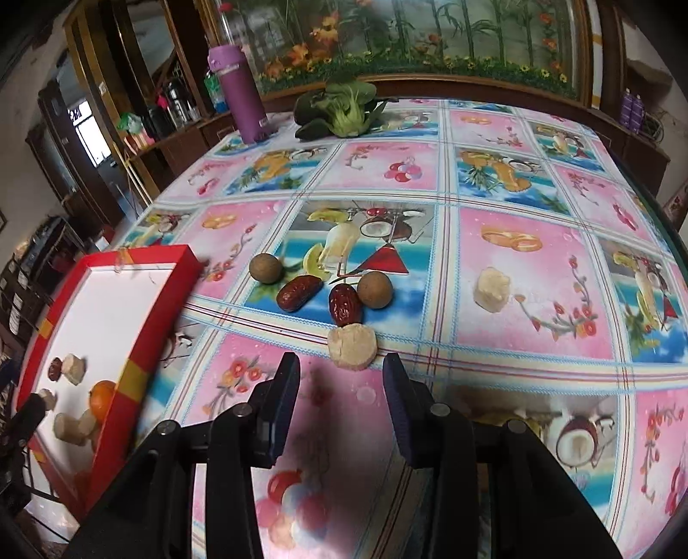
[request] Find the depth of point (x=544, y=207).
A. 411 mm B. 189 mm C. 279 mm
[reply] B
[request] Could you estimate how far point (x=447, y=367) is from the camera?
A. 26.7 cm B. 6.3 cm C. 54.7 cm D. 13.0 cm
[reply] D
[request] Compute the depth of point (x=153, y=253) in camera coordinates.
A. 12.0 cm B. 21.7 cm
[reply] B
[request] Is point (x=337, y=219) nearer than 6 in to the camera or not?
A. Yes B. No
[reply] B
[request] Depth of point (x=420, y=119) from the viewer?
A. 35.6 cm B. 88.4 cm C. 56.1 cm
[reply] A
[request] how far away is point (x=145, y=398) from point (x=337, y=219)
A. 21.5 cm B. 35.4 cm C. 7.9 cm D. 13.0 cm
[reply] A
